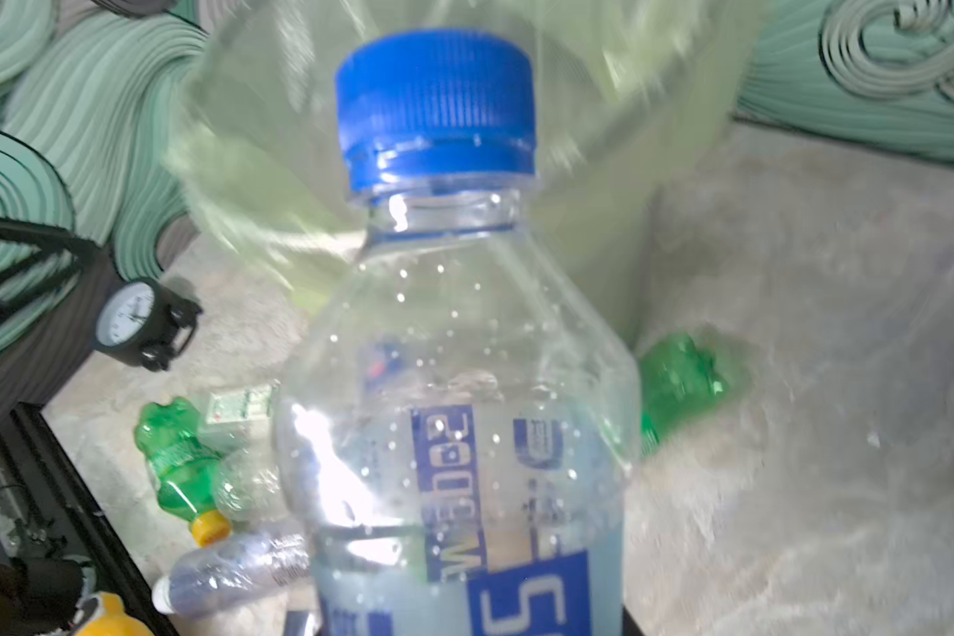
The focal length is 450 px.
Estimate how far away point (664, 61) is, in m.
0.155
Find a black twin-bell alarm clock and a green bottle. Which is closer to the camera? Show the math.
Black twin-bell alarm clock: pixel (144, 317), depth ≈ 57.0 cm
Green bottle: pixel (180, 460), depth ≈ 42.8 cm
Compare the depths: 42.8 < 57.0
Closer to the camera: green bottle
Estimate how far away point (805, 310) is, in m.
0.382
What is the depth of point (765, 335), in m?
0.383
